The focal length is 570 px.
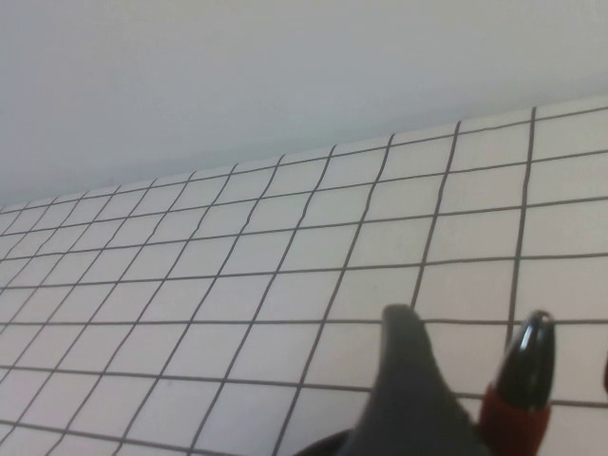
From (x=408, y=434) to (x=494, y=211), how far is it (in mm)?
279

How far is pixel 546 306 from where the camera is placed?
0.265 m

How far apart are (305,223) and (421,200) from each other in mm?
81

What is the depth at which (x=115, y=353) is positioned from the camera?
371mm

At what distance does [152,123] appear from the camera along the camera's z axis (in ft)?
1.647

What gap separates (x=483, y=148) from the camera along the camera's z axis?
1.239 ft

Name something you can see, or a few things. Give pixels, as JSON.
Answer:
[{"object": "pen", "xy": [522, 375]}]

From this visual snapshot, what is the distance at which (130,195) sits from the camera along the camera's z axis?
1.804 feet

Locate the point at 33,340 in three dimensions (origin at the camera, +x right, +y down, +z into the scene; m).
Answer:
(-0.193, 0.078, 0.426)

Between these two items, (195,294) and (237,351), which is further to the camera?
(195,294)

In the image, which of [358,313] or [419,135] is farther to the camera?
[419,135]

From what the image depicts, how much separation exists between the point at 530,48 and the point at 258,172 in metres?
0.223

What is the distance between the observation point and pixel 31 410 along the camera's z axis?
1.191 ft

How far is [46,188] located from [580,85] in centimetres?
52.1

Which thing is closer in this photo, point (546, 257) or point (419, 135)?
point (546, 257)

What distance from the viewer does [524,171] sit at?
34.3cm

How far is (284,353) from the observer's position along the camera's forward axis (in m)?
0.309

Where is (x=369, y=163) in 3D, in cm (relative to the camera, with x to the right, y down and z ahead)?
(5.3, -5.2, 42.1)
